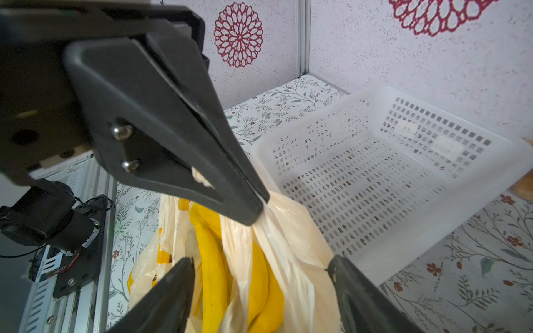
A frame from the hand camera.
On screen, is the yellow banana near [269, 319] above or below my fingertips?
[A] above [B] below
B
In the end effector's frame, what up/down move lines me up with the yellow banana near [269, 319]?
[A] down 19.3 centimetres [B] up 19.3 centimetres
A
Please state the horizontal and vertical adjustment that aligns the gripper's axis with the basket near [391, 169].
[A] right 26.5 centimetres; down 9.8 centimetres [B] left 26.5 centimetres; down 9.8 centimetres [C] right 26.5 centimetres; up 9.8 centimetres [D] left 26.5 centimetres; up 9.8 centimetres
A
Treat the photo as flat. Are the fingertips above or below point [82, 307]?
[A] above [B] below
A
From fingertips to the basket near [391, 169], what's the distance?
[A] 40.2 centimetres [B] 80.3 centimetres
A
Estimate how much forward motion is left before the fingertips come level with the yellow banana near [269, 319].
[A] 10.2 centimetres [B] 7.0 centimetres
B
